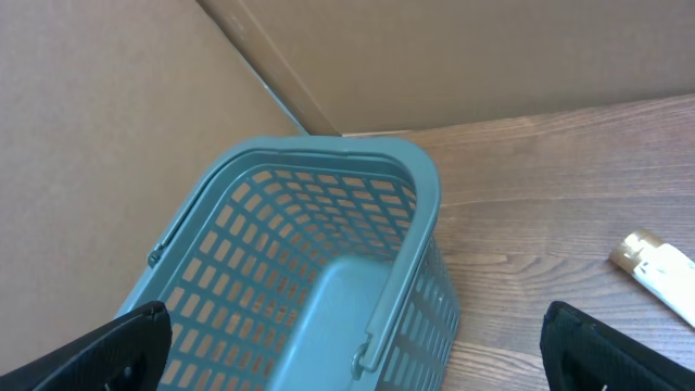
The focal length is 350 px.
Find: distance between gripper tips and the teal basket located at column 418, row 201.
16.9 centimetres
